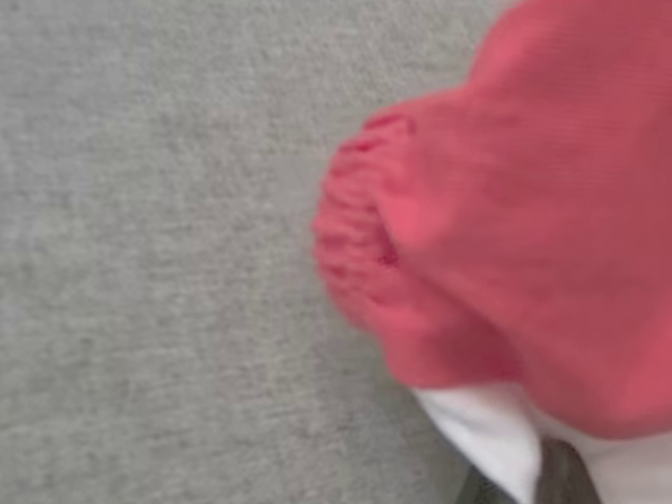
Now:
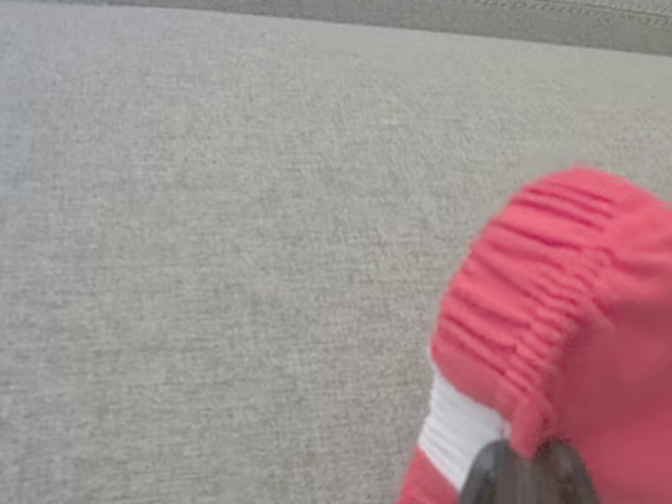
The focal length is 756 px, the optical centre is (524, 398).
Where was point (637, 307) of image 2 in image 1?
moved
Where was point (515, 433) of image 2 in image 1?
moved
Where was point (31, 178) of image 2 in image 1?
out of view
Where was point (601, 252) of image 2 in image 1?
moved
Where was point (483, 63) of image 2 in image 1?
out of view
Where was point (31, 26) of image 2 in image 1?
out of view
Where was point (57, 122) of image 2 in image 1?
out of view
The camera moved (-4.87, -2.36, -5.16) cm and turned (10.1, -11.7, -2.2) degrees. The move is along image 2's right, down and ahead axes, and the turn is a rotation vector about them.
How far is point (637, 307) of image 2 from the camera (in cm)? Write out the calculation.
Match in image 1: it moved, so can't triangulate
Depth by eye ≈ 10.1 cm
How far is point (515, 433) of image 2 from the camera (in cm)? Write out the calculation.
Match in image 1: it moved, so can't triangulate
Depth by eye ≈ 9.9 cm
